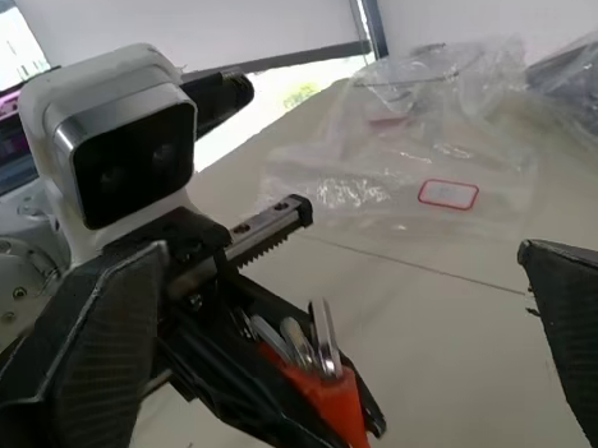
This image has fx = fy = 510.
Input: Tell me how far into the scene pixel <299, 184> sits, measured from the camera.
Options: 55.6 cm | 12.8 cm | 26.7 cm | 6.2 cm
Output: 55.6 cm
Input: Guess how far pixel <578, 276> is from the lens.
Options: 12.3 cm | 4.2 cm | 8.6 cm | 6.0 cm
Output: 8.6 cm
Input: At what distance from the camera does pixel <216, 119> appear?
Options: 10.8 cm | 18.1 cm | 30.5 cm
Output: 18.1 cm
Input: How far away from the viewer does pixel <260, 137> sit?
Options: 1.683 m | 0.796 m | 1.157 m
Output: 0.796 m
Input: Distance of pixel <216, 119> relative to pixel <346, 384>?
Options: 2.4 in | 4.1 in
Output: 4.1 in
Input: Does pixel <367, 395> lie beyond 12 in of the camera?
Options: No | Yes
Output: No
